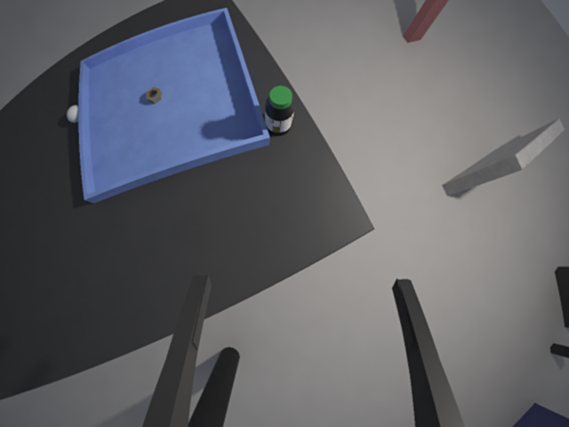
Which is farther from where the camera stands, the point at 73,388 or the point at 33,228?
the point at 73,388

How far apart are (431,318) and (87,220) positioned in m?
1.42

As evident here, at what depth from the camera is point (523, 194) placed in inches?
52.55

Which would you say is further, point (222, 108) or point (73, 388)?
point (73, 388)

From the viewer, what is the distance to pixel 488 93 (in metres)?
1.41

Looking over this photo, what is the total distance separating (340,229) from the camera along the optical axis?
0.43 metres

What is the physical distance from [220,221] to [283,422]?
1191 millimetres

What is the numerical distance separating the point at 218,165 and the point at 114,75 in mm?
303

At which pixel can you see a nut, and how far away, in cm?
(156, 98), 42.5 cm

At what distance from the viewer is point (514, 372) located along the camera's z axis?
118.1 centimetres

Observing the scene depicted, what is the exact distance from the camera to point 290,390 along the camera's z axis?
1116 millimetres

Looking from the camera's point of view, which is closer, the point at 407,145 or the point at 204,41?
the point at 204,41

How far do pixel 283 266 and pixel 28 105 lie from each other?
0.67m

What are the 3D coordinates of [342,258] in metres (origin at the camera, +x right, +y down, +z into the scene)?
(0.255, 0.197, 1.212)

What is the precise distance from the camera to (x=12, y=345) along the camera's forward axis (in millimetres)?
354

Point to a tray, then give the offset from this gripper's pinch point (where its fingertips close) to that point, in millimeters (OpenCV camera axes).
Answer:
(182, 114), offset (-181, -201, 305)

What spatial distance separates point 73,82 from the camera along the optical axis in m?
0.44

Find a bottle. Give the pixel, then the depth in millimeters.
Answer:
(279,111), 370 millimeters

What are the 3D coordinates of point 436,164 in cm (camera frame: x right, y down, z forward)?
(78.5, -25.6, 130.7)

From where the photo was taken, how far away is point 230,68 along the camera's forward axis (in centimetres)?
45.4

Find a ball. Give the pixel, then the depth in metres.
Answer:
(73, 114), 0.398 metres
